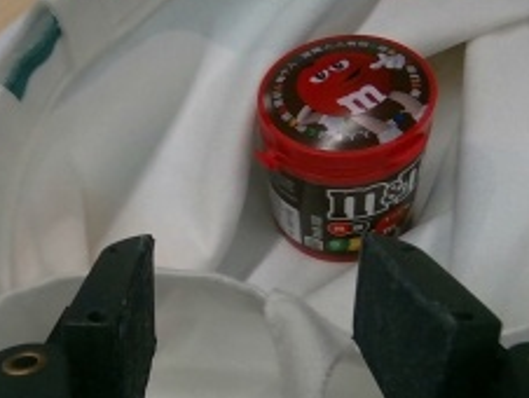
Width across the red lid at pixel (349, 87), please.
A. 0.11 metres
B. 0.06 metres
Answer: B.
